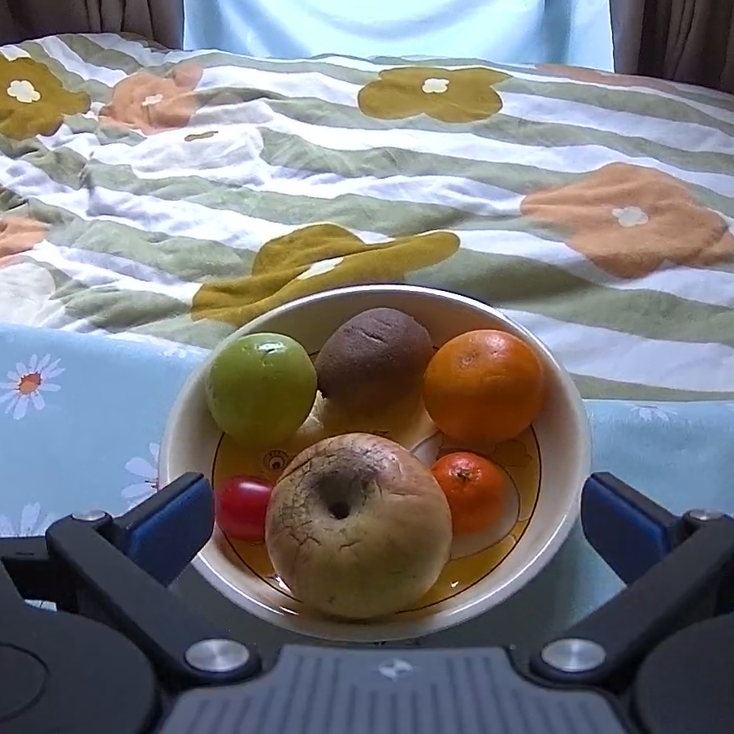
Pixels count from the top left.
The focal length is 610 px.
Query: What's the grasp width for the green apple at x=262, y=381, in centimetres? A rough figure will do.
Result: 5
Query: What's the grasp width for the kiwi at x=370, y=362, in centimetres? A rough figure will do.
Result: 6
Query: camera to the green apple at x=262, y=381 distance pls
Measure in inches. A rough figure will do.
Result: 11
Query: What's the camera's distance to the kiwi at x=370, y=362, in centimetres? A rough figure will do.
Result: 30
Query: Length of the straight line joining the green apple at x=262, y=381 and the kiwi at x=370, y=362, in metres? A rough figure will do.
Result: 0.05
